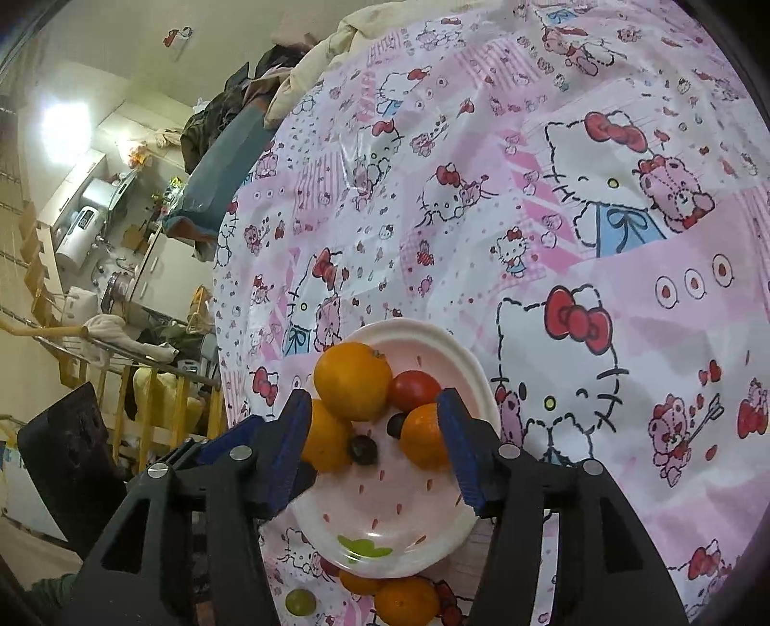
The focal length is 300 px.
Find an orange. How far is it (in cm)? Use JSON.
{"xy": [351, 374], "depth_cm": 20.6}
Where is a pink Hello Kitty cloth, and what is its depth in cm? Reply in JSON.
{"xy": [546, 183], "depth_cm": 17.6}
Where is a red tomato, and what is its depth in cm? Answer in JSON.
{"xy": [413, 390], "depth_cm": 19.3}
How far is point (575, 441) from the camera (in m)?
0.12
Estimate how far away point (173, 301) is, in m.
2.04
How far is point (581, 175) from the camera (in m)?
0.15
